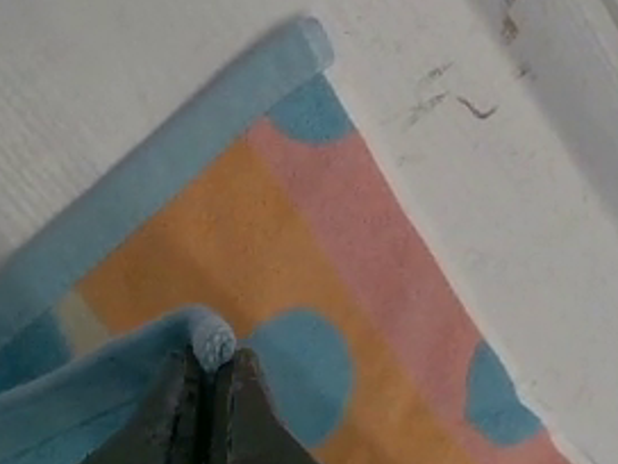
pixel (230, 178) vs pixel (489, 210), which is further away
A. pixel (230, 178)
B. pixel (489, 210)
B
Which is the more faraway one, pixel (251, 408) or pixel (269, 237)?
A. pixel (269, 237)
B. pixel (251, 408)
A
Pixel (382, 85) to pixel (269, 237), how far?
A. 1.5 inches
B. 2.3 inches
B
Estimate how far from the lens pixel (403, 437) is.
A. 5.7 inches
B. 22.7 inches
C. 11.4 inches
C
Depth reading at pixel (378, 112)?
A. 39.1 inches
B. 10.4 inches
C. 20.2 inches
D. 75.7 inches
B
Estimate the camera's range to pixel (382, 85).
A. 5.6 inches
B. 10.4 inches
B
